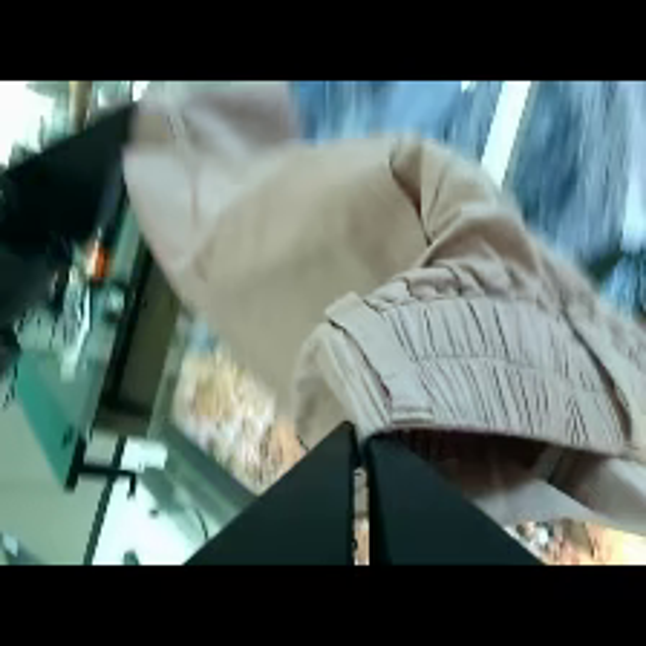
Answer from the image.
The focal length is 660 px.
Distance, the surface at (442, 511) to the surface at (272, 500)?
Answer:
3.0 centimeters
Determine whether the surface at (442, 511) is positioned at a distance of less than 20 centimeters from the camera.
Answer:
yes
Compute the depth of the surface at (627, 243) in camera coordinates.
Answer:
43.2 centimeters
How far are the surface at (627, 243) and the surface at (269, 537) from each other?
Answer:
41.1 centimeters
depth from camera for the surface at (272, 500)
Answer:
11.9 centimeters
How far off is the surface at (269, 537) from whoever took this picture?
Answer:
10.6 centimeters
